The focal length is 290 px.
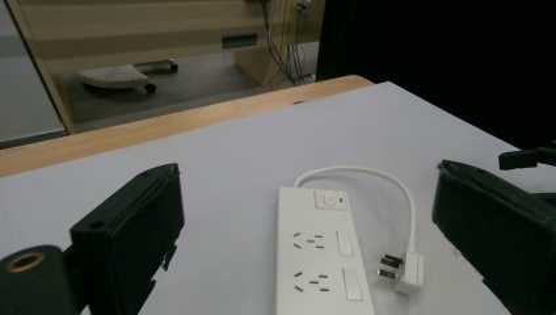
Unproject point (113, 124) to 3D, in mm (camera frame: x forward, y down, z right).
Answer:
(1405, -167, -818)

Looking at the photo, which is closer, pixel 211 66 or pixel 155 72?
pixel 155 72

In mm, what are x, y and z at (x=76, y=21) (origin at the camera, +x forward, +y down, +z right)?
(1078, -520, -770)

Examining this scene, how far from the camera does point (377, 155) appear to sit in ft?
1.50

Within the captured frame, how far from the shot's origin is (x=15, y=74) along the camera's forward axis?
40.99 inches

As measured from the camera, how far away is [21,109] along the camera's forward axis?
1112mm

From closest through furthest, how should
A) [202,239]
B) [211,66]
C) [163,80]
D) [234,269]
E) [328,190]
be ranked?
[234,269] → [202,239] → [328,190] → [163,80] → [211,66]

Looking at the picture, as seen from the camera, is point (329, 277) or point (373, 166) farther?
point (373, 166)

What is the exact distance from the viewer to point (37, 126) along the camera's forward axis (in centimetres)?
117.7

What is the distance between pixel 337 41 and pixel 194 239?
1.38 meters

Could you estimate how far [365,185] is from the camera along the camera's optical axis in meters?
0.40

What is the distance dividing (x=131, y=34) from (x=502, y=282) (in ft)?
4.69

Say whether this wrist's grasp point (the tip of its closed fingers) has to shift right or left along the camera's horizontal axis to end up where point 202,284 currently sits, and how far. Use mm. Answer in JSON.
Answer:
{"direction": "left", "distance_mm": 82}

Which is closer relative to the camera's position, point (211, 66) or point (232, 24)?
point (232, 24)

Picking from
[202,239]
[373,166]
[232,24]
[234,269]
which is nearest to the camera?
[234,269]

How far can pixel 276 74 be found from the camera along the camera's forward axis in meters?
1.71

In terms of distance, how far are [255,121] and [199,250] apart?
10.20 inches

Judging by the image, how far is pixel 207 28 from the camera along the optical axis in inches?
53.16

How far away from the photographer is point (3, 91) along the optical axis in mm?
1048

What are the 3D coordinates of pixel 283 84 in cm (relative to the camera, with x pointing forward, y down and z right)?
(177.1, -45.4, 3.5)

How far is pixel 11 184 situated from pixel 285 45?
4.849ft

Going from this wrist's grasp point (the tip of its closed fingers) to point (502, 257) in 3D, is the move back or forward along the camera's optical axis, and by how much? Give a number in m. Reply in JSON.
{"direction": "back", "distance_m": 0.044}

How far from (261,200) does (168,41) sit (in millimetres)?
1202

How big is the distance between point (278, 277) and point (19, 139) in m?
1.42

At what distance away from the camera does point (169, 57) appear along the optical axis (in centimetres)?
133.9

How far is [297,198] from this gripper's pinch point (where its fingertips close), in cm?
22.4

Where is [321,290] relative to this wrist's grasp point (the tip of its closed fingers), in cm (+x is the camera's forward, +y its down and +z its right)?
(14.0, 11.1, 2.9)
